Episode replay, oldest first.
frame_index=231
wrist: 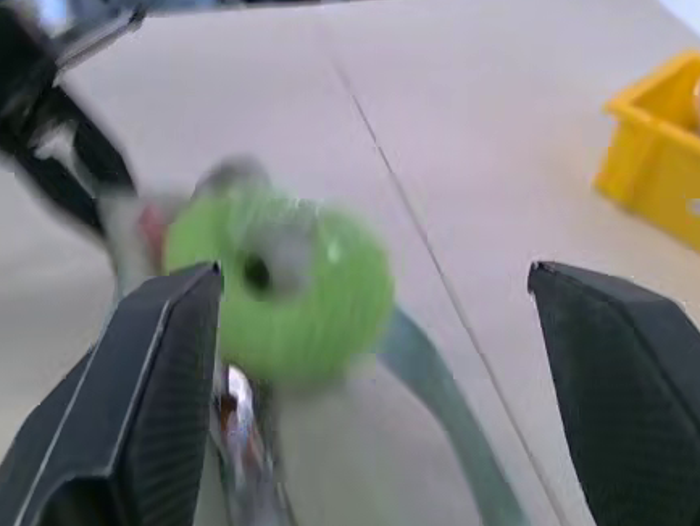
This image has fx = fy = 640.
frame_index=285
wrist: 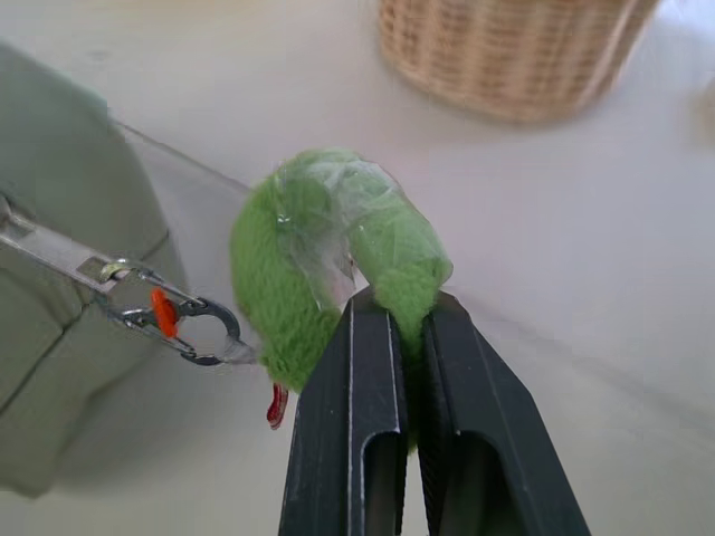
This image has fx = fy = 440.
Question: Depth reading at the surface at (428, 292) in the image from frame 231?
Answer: 39.9 cm.

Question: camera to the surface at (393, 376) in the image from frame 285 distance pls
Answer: 6.3 cm.

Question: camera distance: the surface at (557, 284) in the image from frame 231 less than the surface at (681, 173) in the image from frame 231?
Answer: Yep.

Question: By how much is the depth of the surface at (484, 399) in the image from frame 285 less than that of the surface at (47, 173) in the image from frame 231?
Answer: 20.4 cm.

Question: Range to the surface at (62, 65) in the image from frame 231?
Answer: 23.1 cm.

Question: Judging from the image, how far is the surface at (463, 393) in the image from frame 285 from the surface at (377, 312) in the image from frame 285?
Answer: 2.0 cm.

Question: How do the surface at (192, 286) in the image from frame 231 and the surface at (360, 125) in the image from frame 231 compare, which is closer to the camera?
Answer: The surface at (192, 286) in the image from frame 231.

